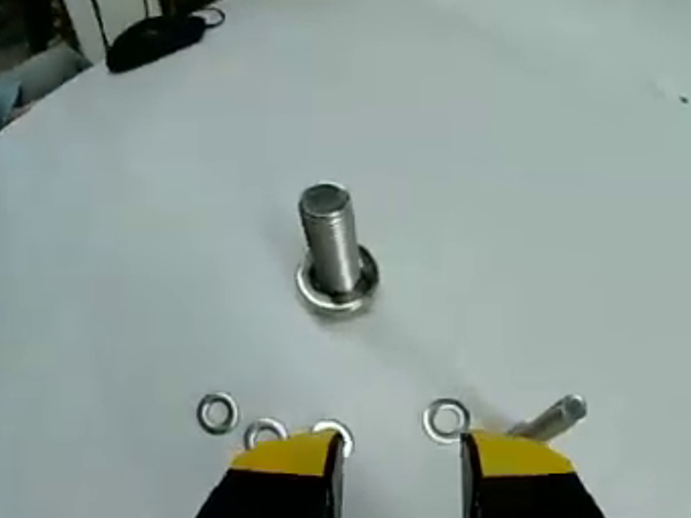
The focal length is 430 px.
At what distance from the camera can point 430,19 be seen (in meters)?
0.37

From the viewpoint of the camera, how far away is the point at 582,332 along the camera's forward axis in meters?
0.18

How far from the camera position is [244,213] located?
23.9 centimetres

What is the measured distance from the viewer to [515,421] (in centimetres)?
15.9

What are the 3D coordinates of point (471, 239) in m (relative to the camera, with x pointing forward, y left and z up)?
(0.213, -0.065, 0.010)

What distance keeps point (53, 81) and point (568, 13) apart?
824 mm

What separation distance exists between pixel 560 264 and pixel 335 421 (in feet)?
0.44

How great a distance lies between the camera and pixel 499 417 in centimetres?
16.1

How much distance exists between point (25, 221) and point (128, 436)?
0.667 ft

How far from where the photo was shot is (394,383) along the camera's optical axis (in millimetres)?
176

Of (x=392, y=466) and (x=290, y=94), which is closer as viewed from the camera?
(x=392, y=466)

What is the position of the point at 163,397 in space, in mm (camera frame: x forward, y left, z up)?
(180, 87, -65)

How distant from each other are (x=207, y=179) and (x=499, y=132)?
192 millimetres

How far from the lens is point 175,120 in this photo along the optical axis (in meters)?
0.30

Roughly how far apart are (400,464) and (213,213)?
0.555ft

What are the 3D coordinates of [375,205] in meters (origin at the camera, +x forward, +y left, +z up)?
(0.232, -0.017, 0.029)

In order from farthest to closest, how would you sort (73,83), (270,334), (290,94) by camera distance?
(73,83)
(290,94)
(270,334)

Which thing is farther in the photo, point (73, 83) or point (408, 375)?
point (73, 83)

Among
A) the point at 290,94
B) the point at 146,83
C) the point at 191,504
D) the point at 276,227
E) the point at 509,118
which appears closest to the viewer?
the point at 191,504

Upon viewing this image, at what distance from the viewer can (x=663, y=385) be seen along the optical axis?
15.5 centimetres

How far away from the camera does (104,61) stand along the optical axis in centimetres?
39.7

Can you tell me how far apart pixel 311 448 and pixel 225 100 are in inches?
11.13

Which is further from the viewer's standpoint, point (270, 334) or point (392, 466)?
point (270, 334)
